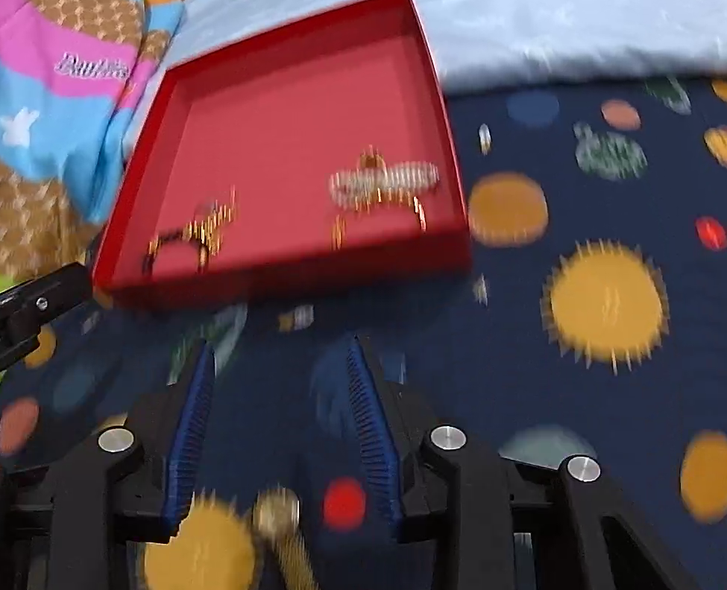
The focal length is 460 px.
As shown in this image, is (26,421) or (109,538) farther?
(26,421)

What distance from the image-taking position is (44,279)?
16.0 centimetres

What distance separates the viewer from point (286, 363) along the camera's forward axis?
0.813 ft

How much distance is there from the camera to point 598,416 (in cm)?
18.3

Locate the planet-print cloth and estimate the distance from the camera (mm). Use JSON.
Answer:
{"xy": [613, 200], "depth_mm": 247}

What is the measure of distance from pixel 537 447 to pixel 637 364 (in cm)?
6.2

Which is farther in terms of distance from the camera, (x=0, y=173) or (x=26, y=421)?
(x=0, y=173)

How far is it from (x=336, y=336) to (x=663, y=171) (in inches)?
9.20

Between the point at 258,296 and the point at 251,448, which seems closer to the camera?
the point at 251,448

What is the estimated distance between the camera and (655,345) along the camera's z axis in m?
0.19

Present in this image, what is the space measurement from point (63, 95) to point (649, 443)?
65.0 centimetres

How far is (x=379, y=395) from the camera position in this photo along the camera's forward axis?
95mm

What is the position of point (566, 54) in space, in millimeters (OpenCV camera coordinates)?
(169, -179, 304)

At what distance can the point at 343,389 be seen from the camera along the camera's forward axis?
229 millimetres

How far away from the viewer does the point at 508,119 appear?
0.32 metres

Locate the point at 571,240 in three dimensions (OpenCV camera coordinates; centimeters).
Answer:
(11.8, -2.7, 24.1)

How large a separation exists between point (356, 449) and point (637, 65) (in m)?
0.35

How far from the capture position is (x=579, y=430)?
0.598ft
